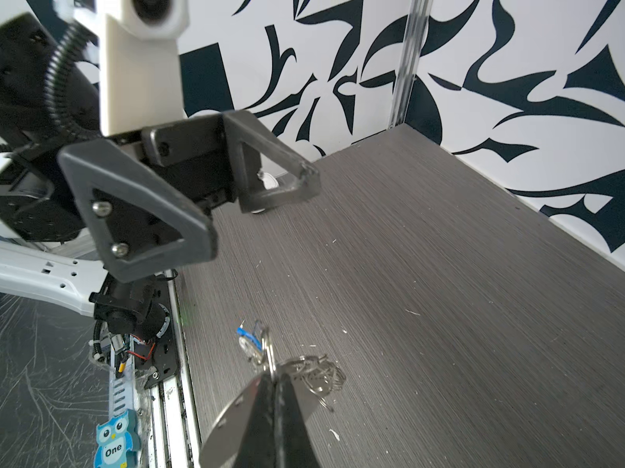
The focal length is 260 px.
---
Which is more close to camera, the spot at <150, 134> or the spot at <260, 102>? Of the spot at <150, 134> and the spot at <260, 102>, the camera is closer to the spot at <150, 134>.
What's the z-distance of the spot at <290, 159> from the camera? The spot at <290, 159> is at a depth of 147 mm.
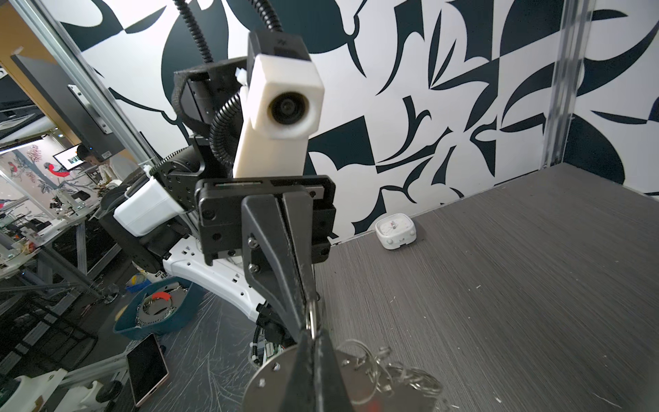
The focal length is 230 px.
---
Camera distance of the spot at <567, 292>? The estimated depth of the spot at <567, 292> from the camera is 389 mm.
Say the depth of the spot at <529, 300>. The distance between the camera and the spot at <529, 300> comes out to 398 mm.
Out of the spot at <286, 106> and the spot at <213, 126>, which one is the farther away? When the spot at <286, 106> and the spot at <213, 126> are compared by camera distance, the farther is the spot at <213, 126>.
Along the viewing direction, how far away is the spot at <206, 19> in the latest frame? The range from the camera to the spot at <206, 19> in the latest frame is 471 mm.
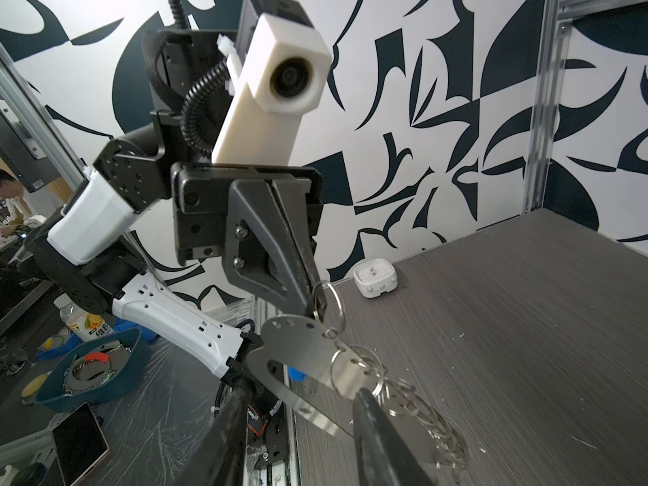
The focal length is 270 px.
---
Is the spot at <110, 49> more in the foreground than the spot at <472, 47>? Yes.
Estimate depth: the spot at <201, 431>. From where the picture was taken, the spot at <201, 431> is about 489 mm away.
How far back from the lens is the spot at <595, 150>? The distance between the lens and the spot at <595, 150> is 624 mm.
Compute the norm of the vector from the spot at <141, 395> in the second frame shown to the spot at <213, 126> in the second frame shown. The Euclidean distance from the spot at <141, 395> in the second frame shown to the spot at <213, 126> in the second frame shown measures 646 mm.
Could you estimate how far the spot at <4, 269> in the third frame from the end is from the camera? The spot at <4, 269> in the third frame from the end has a depth from the camera of 275 mm.
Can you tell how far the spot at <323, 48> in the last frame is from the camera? In camera coordinates, the spot at <323, 48> in the last frame has a depth of 122 mm.
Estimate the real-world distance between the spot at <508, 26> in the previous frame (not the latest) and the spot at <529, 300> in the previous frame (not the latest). The real-world distance between the spot at <508, 26> in the previous frame (not the latest) and the spot at <529, 300> in the previous frame (not the latest) is approximately 542 mm.
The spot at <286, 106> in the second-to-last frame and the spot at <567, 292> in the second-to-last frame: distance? The spot at <567, 292> in the second-to-last frame lies at a distance from the spot at <286, 106> in the second-to-last frame of about 551 mm.
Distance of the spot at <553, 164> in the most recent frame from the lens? The photo places the spot at <553, 164> in the most recent frame at a depth of 719 mm.
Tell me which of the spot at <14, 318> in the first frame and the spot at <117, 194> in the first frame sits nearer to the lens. Comparing how far the spot at <14, 318> in the first frame and the spot at <117, 194> in the first frame are from the camera, the nearer is the spot at <117, 194> in the first frame.
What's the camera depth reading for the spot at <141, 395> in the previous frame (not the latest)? The photo places the spot at <141, 395> in the previous frame (not the latest) at a depth of 514 mm.
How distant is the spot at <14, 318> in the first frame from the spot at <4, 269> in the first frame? The real-world distance between the spot at <4, 269> in the first frame and the spot at <14, 318> in the first frame is approximately 312 mm.
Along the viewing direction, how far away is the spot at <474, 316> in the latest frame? The depth of the spot at <474, 316> in the latest frame is 547 mm.
